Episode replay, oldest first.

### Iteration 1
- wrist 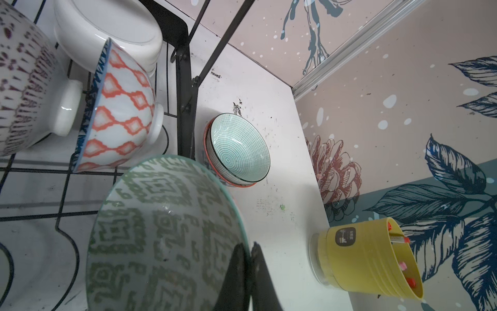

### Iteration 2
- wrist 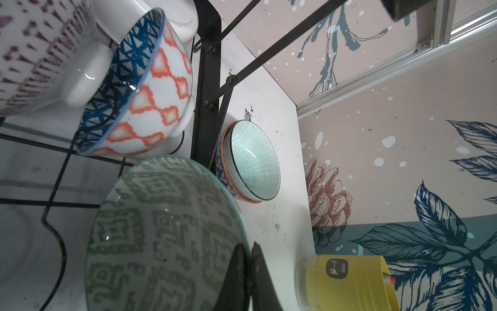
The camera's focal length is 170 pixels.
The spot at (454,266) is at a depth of 35.6 cm.
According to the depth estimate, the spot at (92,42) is 11.4 cm from the camera.
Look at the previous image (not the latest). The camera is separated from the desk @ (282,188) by 40.5 cm.
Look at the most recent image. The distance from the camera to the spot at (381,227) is 45.2 cm.
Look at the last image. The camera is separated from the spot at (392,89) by 54.0 cm.
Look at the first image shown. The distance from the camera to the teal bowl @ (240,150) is 30.3 cm.
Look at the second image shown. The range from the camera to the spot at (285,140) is 52.0 cm.
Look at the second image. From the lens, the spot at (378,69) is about 56.7 cm away.
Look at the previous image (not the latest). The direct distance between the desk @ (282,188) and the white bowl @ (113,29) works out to 37.4 cm.
